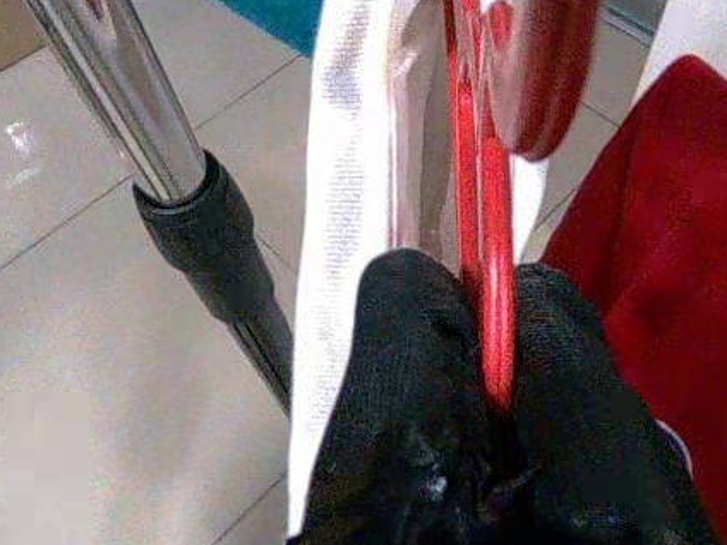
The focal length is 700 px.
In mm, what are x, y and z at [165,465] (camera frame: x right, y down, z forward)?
(-247, 241, 918)

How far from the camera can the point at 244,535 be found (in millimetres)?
875

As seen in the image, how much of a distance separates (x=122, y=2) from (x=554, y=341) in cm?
14.9

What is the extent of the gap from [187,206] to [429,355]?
17.0 cm

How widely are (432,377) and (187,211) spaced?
0.567 feet

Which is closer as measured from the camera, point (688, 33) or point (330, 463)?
point (330, 463)

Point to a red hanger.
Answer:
[474, 108]

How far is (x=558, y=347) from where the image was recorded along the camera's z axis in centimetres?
7.0

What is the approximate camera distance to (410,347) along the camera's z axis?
0.230 ft

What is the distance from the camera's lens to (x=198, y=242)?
0.24m

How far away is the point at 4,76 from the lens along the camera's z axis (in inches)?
48.83

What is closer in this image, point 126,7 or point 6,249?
point 126,7

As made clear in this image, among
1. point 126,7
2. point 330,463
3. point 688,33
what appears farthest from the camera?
point 688,33

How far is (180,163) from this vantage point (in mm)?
213

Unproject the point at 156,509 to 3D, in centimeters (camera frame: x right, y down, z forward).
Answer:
(-25.1, 28.9, 89.8)

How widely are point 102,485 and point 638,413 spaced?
0.95 m

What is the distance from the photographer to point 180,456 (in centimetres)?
92.1

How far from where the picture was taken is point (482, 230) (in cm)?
8.3
